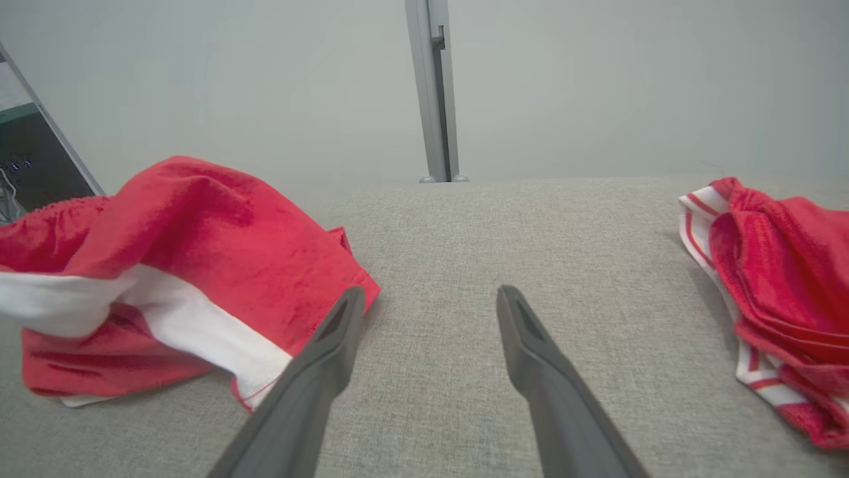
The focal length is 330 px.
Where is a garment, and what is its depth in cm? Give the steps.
Location: (172, 265)
Edges: (187, 379), (192, 158)
Span in pixels = √((192 − 187)² + (379 − 158)²) = 221 px
Physical span ≈ 12.0 cm
Depth = focal length × physical span ÷ span in pixels = 330 × 12.0 ÷ 221 = 17.9 cm
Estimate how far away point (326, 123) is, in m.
0.675
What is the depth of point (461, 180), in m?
0.680
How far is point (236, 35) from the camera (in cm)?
60.2
